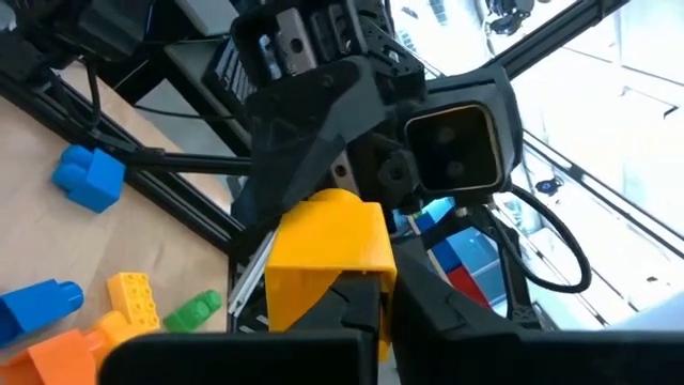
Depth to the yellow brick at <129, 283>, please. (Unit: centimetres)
35.0
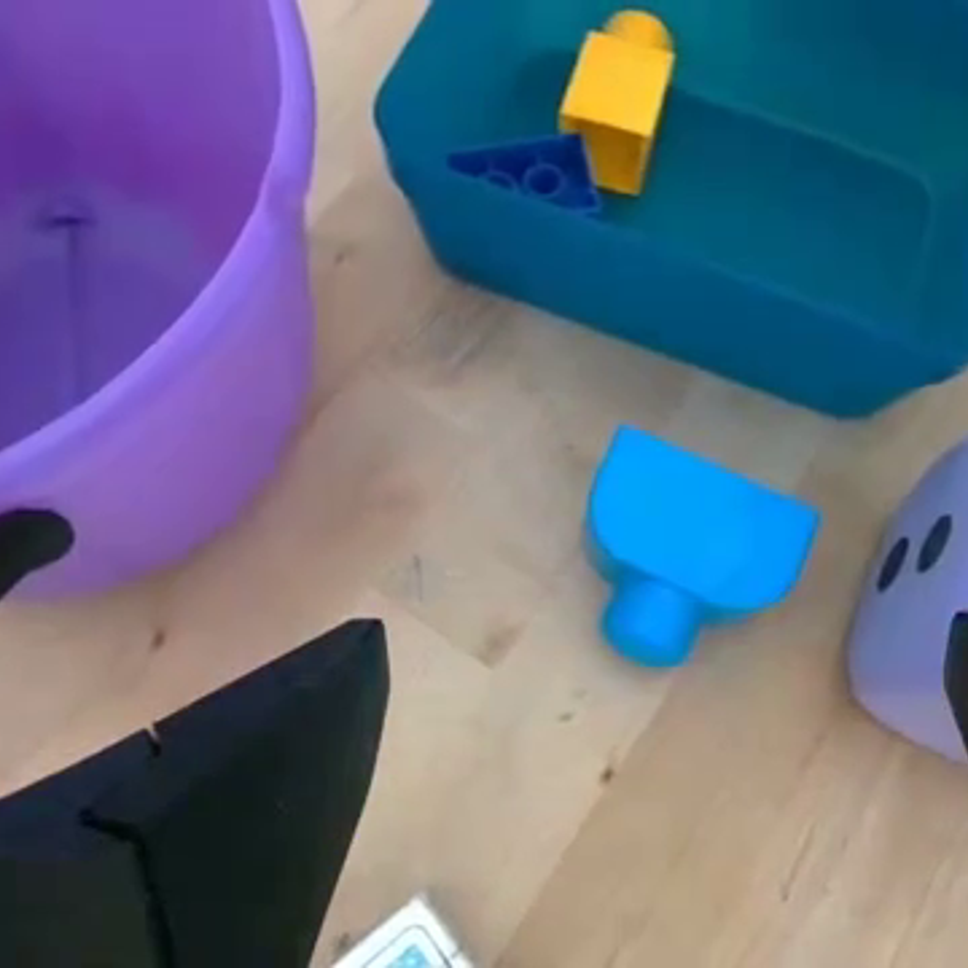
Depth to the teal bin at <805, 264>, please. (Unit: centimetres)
31.1
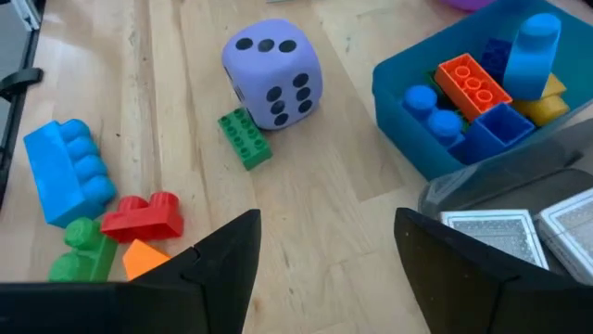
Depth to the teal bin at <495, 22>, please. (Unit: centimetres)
30.4
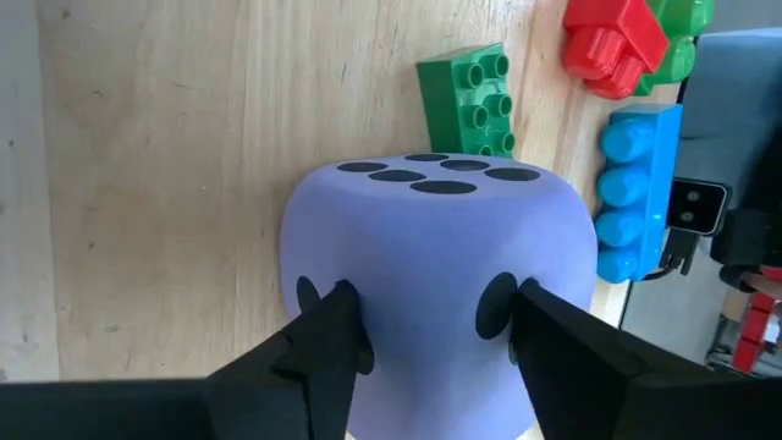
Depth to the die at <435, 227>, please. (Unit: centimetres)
8.9
